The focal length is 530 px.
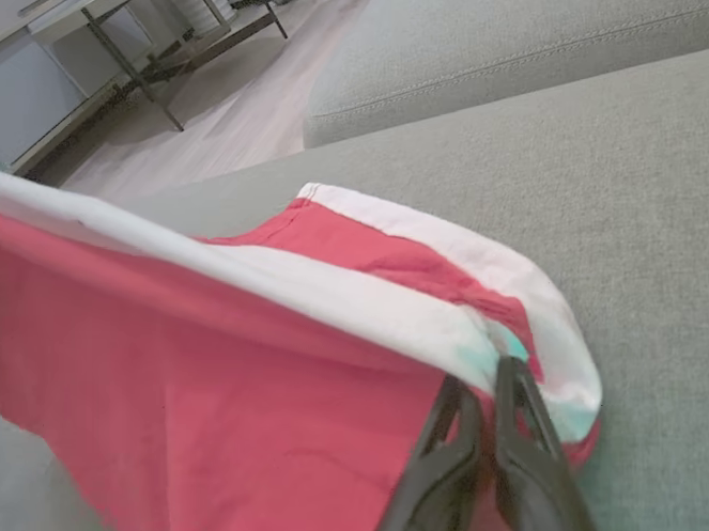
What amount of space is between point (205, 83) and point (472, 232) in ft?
8.354

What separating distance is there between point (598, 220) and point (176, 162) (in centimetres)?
186.8

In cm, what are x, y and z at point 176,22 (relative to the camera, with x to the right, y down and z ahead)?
(-96.3, -135.4, 344.3)

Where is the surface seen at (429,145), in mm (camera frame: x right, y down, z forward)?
(51, -81, 368)

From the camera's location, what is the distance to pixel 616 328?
7.04 inches

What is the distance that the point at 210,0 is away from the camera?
3211 millimetres

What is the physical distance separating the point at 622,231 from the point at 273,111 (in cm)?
177.8

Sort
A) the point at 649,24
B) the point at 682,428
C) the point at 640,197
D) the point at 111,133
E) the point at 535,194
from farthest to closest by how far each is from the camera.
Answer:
the point at 111,133 → the point at 649,24 → the point at 535,194 → the point at 640,197 → the point at 682,428

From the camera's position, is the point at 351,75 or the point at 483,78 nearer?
the point at 483,78

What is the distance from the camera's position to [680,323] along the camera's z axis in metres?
0.166

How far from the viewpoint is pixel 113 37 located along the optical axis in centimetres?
282.5

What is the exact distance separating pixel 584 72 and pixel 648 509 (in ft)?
1.509

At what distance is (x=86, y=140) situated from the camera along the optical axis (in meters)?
2.847

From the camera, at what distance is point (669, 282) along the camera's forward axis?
180 millimetres

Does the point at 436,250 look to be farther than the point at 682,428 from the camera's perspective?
Yes

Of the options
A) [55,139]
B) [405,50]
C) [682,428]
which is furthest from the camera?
[55,139]

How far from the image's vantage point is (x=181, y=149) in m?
2.047

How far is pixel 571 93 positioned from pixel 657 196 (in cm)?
15.1

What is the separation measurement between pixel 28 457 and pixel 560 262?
311 mm

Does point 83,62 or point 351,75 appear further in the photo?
point 83,62

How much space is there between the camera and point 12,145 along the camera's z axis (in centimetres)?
230.8

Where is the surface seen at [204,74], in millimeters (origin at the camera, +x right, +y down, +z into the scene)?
(-657, -864, 2749)

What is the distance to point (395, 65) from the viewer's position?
0.611 m
